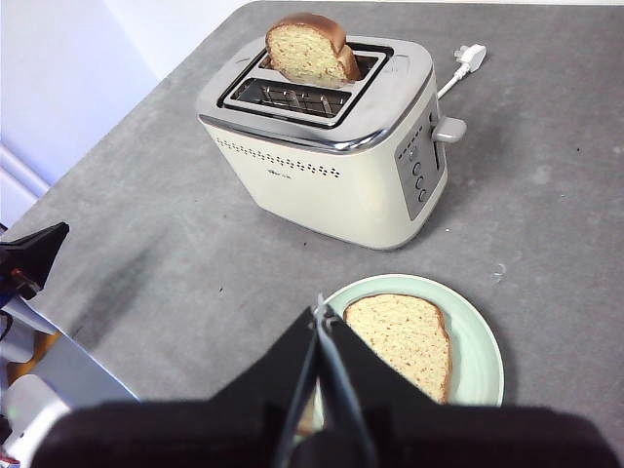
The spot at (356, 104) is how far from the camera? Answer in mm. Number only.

405

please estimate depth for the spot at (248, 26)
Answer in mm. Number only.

994

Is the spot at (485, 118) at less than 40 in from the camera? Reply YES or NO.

YES

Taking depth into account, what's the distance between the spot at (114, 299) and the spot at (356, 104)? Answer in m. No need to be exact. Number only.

0.44

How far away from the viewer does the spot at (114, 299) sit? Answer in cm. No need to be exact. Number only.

61

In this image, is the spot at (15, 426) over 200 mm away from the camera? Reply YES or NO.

YES

